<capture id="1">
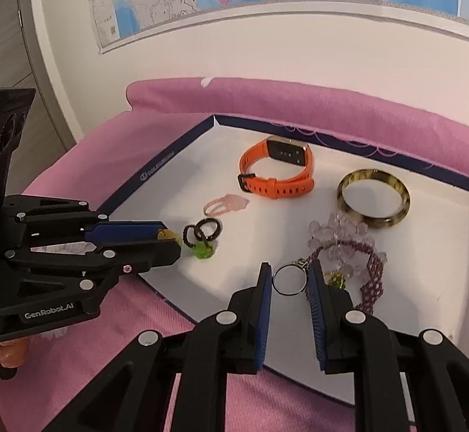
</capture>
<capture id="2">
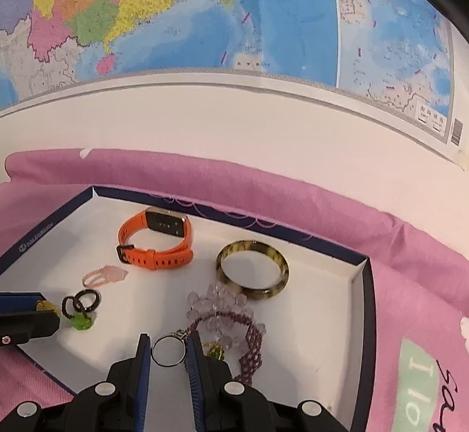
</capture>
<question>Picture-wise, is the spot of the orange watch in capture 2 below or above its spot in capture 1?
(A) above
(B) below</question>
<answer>(B) below</answer>
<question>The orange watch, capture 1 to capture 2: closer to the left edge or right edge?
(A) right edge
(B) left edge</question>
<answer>(B) left edge</answer>
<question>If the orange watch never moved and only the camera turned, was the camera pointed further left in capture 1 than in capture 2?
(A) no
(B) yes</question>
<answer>(B) yes</answer>
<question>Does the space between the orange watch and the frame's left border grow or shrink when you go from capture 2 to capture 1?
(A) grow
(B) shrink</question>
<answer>(A) grow</answer>
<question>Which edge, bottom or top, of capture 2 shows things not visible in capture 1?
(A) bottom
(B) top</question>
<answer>(B) top</answer>
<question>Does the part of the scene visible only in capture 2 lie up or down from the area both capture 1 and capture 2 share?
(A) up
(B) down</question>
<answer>(A) up</answer>
